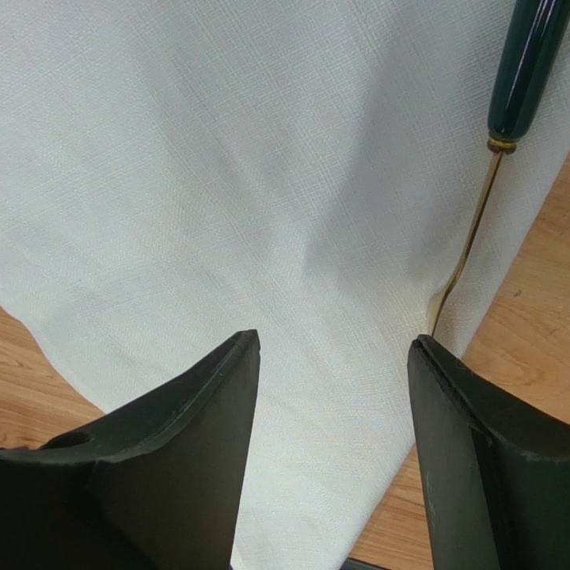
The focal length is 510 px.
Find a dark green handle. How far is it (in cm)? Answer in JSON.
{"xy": [538, 22], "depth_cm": 11.4}
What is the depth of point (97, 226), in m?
0.183
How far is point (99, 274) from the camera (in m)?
0.196
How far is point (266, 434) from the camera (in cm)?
23.2
